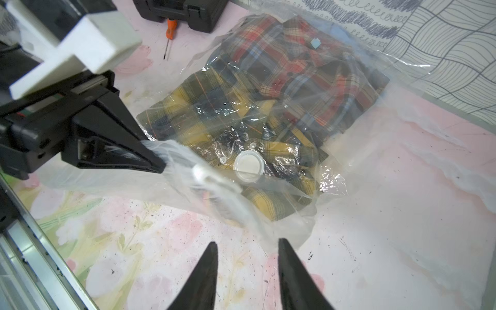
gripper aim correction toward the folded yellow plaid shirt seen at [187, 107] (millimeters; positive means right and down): (-125, -2)
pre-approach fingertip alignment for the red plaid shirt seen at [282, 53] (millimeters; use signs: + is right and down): (+78, -99)
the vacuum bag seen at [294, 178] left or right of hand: right
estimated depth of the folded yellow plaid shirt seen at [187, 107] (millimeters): 369
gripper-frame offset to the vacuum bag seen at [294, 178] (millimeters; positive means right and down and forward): (+85, +88, +194)
